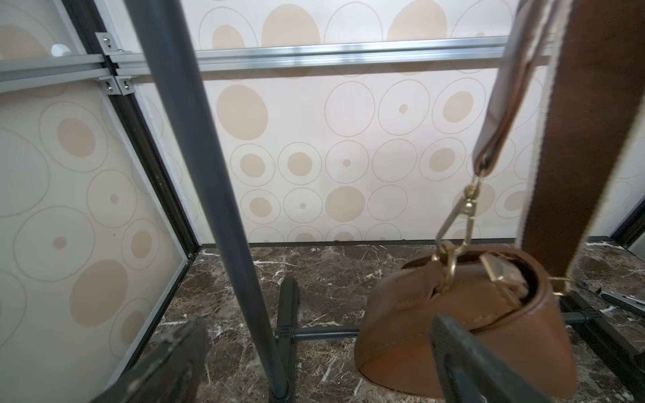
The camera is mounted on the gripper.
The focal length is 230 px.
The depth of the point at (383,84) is 17.2 in.
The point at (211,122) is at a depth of 4.8 in.
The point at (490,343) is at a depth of 4.5 in.
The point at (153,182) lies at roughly 20.3 in from the camera.
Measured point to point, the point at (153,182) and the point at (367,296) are 21.2 in apart.
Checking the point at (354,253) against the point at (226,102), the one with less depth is the point at (226,102).
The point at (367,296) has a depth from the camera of 19.2 in.
